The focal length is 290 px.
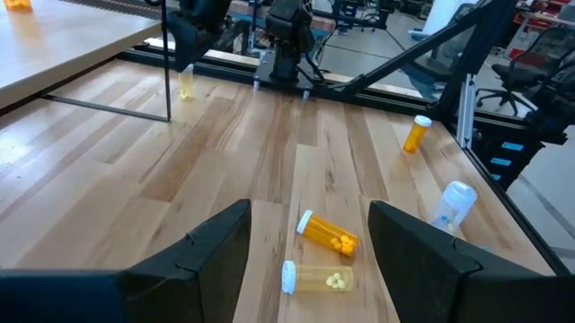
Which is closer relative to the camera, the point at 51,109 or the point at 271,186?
the point at 271,186

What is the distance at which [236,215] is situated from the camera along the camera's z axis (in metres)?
0.09

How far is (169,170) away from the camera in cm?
36.5

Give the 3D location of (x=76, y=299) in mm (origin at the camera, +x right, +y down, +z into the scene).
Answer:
(-25, 16, 34)

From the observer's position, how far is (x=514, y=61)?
3.14 metres

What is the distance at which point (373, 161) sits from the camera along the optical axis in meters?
0.46

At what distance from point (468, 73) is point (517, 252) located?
37.1 centimetres

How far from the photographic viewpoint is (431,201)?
0.40 m

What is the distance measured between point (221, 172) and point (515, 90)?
385.5 cm

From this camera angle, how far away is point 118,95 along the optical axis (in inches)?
19.47

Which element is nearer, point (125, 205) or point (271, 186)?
point (125, 205)

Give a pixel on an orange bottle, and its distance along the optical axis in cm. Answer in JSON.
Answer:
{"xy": [328, 235], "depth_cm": 30.3}

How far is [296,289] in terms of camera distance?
0.26m

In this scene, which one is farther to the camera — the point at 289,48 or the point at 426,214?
the point at 289,48

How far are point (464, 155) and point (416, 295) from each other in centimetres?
53.9

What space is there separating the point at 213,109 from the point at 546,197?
2.50m

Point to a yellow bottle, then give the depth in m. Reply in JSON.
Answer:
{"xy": [314, 278], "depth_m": 0.262}

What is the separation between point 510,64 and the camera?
313.5 centimetres

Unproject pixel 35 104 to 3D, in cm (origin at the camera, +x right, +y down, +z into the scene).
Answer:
(-38.0, -8.9, 43.0)
